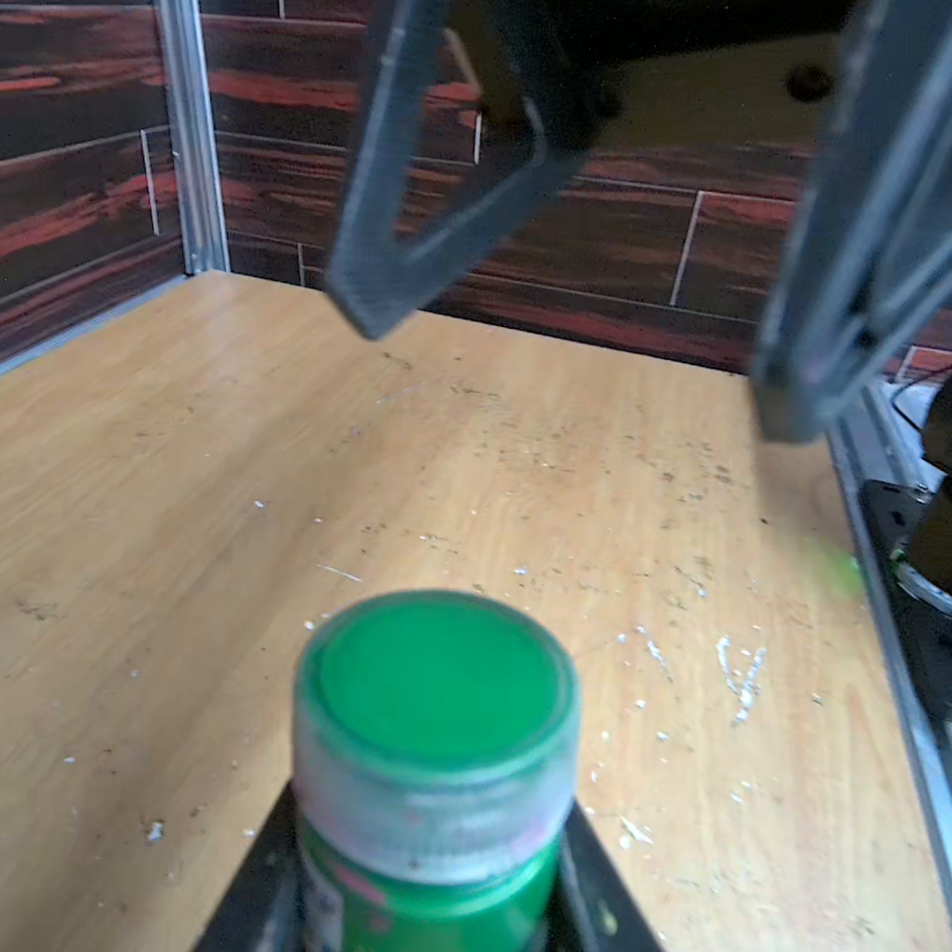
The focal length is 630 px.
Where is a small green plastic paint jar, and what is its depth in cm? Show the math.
Pixel: (436, 704)
Edge pixels: (296, 793), (572, 797)
Apparent span = sqrt((572 - 296)**2 + (797 - 793)**2) = 276 px
Real span ~ 2.9 cm
Distance from the camera = focal length * real span / apparent span = 630 * 2.9 / 276 = 6.6 cm
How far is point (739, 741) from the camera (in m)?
0.308
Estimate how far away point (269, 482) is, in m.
0.451
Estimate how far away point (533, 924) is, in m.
0.071
